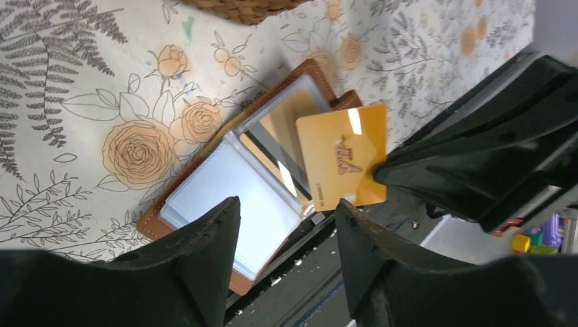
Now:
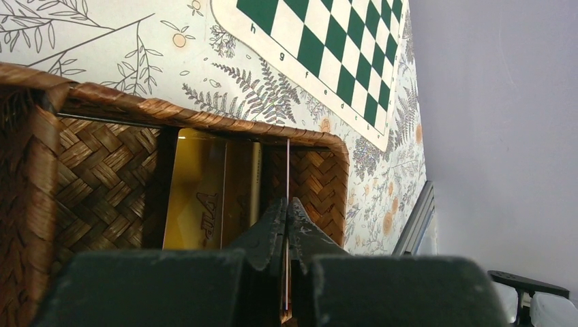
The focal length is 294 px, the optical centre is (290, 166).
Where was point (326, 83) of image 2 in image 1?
out of view
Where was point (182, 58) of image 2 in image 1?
out of view
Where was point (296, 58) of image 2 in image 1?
out of view
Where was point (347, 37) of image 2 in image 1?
out of view
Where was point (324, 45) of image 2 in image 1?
out of view
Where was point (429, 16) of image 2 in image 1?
out of view
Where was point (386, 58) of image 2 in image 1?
out of view
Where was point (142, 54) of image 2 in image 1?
out of view
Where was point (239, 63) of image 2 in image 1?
out of view
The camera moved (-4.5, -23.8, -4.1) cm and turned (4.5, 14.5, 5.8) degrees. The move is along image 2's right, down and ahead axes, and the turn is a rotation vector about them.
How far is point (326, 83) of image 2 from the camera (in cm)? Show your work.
Same point in image 1: out of view, so can't triangulate
Estimated depth ≈ 30.3 cm
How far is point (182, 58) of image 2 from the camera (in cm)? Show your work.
Same point in image 1: out of view, so can't triangulate
Estimated depth ≈ 17.7 cm
